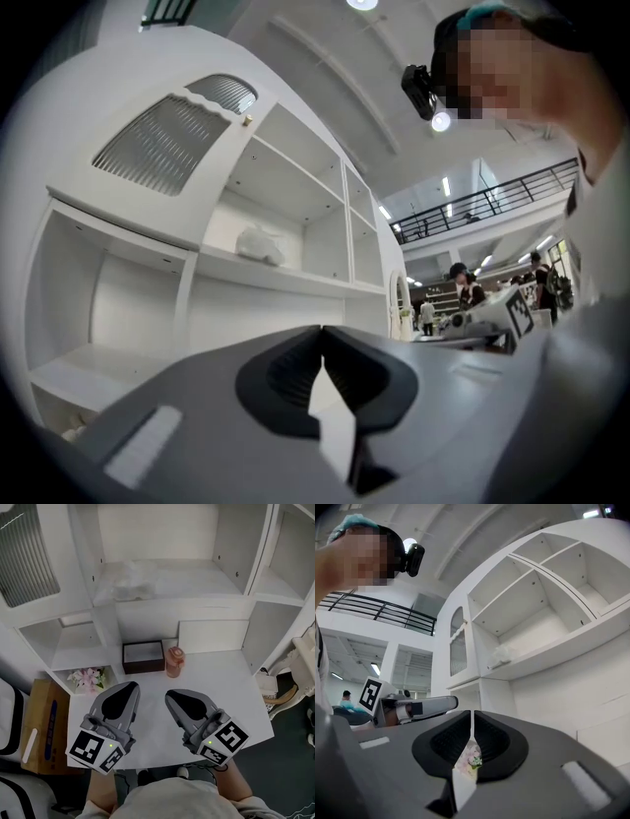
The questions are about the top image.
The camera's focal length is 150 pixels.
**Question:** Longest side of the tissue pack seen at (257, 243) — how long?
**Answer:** 8.0 centimetres

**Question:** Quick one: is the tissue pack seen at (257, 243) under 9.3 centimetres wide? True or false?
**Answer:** true

